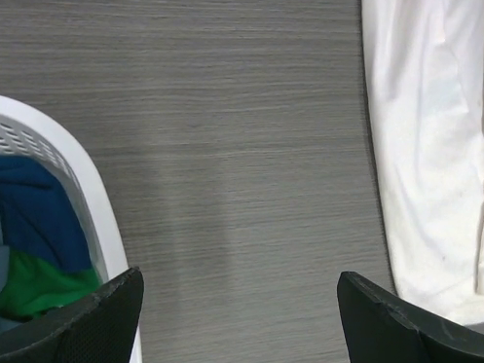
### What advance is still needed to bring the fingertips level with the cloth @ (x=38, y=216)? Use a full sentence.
Along where the gripper points, the separation between its tips and the cloth @ (x=38, y=216) is 9.6 centimeters.

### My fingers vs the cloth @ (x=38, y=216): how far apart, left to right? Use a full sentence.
The horizontal offset in the image from the tool tip to the cloth @ (x=38, y=216) is 14.4 centimeters left.

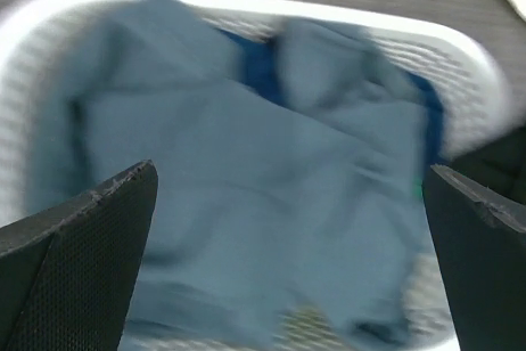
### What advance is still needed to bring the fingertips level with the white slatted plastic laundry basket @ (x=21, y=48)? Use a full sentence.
Along where the gripper points, the separation between its tips and the white slatted plastic laundry basket @ (x=21, y=48) is 11.4 centimeters.

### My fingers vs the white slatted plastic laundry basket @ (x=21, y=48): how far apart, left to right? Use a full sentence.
The horizontal offset in the image from the tool tip to the white slatted plastic laundry basket @ (x=21, y=48) is 15.8 centimeters left.

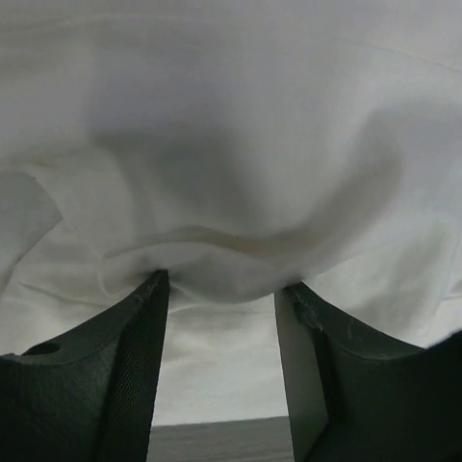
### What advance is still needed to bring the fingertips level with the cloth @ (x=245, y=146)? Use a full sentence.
Along where the gripper points, the separation between its tips and the cloth @ (x=245, y=146) is 2.3 centimeters.

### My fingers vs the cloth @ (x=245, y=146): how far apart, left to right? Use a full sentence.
The horizontal offset in the image from the tool tip to the cloth @ (x=245, y=146) is 0.8 centimeters right.

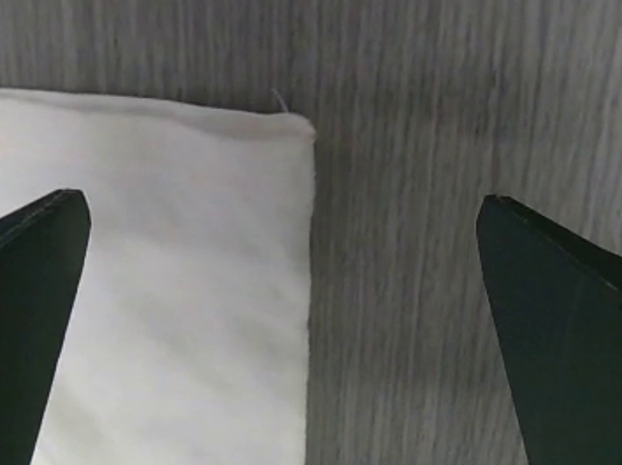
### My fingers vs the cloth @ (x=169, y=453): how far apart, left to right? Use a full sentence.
The horizontal offset in the image from the tool tip to the cloth @ (x=169, y=453) is 3.5 centimeters left.

